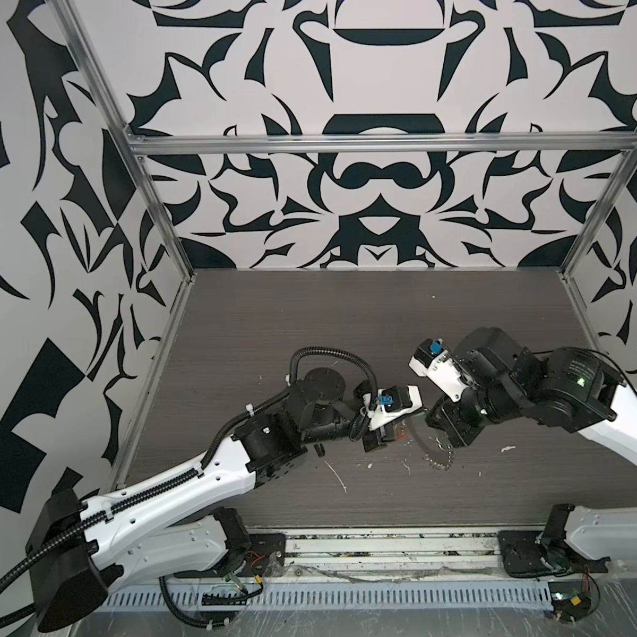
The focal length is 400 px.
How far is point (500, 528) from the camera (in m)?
0.789
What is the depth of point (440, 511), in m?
0.810
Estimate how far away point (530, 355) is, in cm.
48.5
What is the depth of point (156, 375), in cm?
104.9
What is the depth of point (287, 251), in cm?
122.0
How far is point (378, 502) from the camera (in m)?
0.819
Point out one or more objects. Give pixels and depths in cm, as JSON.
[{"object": "small green circuit board", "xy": [565, 596], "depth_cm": 72.9}, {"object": "white slotted cable duct", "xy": [449, 594], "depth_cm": 72.1}]
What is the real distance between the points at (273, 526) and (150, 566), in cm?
31.4
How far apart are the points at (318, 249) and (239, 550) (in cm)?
80.7
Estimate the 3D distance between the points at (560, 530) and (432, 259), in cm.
79.9
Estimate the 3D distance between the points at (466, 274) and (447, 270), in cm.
6.0
